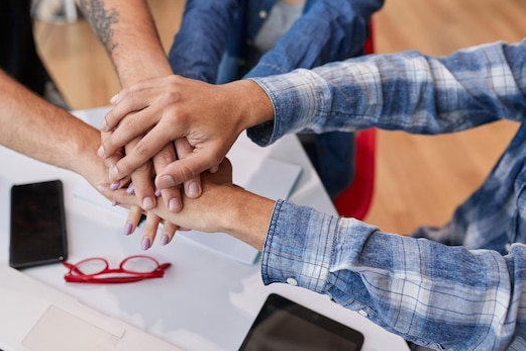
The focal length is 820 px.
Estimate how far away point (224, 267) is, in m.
1.073
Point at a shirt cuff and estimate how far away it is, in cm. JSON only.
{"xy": [299, 247], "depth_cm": 96.2}
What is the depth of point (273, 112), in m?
1.111
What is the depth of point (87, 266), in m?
1.069
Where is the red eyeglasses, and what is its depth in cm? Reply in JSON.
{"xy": [103, 270], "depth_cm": 105.9}
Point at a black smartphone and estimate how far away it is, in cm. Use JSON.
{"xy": [37, 225], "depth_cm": 111.0}
